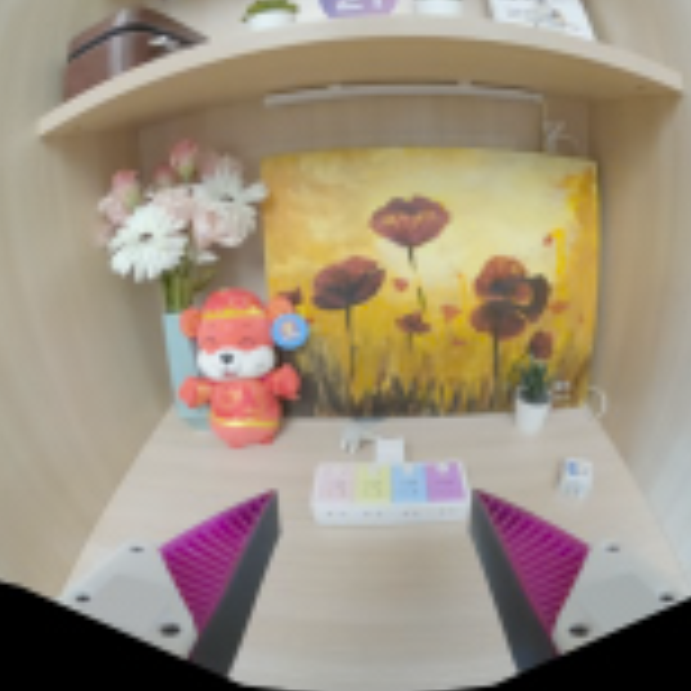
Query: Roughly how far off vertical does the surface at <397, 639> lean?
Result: Approx. 90 degrees.
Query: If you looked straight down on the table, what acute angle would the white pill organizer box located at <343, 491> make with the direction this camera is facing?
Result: Approx. 84 degrees.
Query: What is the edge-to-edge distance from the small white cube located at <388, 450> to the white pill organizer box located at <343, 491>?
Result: Approx. 2.1 centimetres.
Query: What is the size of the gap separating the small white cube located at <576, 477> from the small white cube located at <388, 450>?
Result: Approx. 20.9 centimetres.
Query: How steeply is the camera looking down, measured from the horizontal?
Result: Approx. 27 degrees.
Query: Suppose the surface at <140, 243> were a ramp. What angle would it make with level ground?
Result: Approx. 36 degrees.
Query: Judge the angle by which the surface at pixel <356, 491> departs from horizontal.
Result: Approx. 1 degree.
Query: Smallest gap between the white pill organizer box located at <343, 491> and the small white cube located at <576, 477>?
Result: Approx. 13.1 centimetres.
